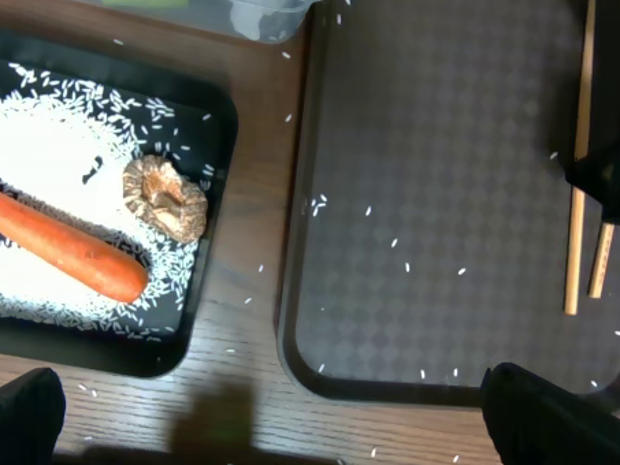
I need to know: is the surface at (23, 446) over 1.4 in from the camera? Yep.
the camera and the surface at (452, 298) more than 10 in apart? Yep.
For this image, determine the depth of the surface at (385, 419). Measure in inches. Depth: 13.3 in.
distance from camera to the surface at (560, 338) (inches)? The surface at (560, 338) sits about 14.2 in away.
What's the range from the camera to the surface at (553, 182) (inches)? 13.8 in from the camera.
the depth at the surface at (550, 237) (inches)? I'd say 13.9 in.
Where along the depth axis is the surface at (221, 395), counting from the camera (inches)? About 12.3 in from the camera.
